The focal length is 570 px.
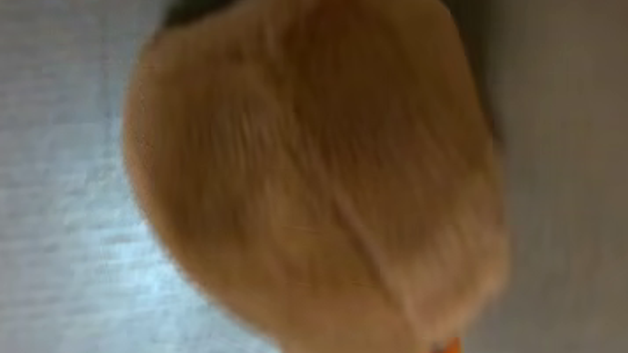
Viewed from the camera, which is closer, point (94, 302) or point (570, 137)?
point (570, 137)

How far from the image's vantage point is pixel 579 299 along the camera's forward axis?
212mm

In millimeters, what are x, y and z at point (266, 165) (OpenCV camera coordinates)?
(-8, -2, 106)

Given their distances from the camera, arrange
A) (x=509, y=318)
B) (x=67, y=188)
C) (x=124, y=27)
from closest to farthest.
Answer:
(x=124, y=27) → (x=67, y=188) → (x=509, y=318)

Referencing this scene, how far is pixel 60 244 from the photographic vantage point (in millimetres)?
203

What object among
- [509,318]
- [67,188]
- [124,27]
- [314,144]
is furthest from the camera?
[509,318]

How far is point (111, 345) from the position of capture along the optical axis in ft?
0.723

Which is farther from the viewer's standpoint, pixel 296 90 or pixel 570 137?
pixel 570 137

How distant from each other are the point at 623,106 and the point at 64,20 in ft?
0.577

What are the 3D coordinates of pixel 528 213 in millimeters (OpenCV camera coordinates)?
(77, 13, 197)

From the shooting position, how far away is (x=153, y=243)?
20.3 cm

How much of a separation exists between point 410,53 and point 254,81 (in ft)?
0.105

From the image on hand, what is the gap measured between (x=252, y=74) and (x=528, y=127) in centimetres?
11.2

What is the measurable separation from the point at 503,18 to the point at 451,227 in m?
0.088

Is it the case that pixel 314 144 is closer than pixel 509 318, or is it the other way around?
pixel 314 144

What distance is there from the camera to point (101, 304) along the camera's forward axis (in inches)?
8.39

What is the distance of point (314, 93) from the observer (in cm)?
10.7

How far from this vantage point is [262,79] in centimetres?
10.7

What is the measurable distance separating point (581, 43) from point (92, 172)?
0.531ft

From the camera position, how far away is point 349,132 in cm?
10.7

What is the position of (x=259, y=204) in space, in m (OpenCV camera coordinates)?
(-0.010, 0.005, 0.109)

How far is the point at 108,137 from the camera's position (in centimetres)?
18.8

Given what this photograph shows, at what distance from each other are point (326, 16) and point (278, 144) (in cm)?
2.8
